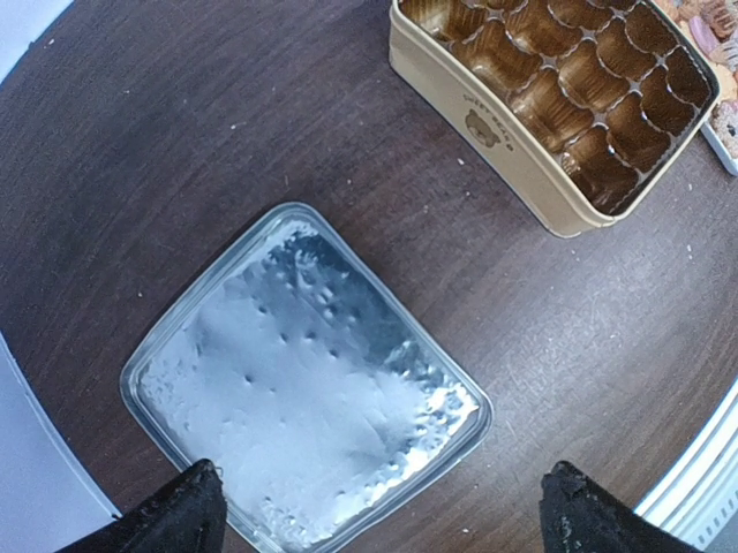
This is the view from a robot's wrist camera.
Q: distance between the spot at pixel (173, 89) and the spot at pixel (662, 389), in cm? Just the number.
Answer:
42.7
camera to the spot at pixel (662, 389) distance pls
(Unit: cm) Just the number.
Answer:
22.9
Let me know the depth of the spot at pixel (675, 531). (Unit: cm) Just the number.
Answer:
22.4
How far does the spot at pixel (670, 355) lie from the point of view of this shot, in cm? Just the number.
Answer:
23.0
